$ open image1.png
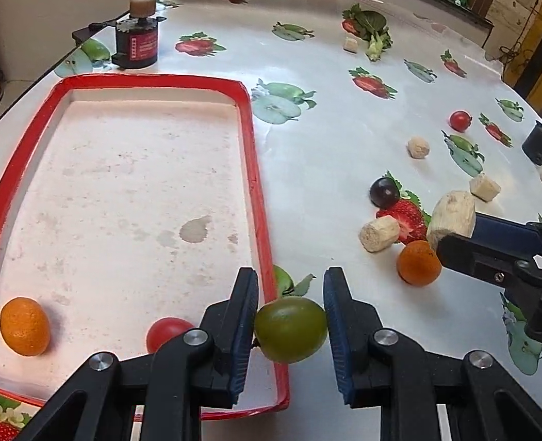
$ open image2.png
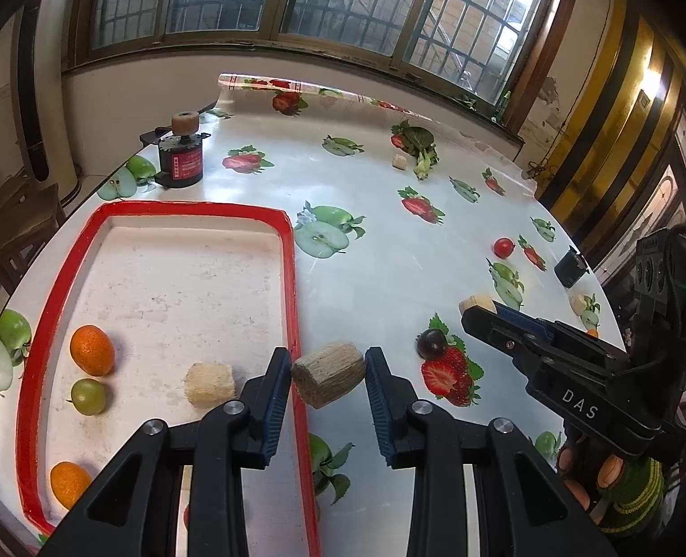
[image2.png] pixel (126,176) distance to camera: 249 mm
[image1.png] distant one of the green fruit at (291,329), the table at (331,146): The table
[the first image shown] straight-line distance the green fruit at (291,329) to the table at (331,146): 246 mm
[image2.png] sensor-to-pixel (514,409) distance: 220 mm
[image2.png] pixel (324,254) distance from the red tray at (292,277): 75 mm
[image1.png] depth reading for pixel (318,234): 250 mm
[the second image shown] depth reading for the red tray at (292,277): 210 mm
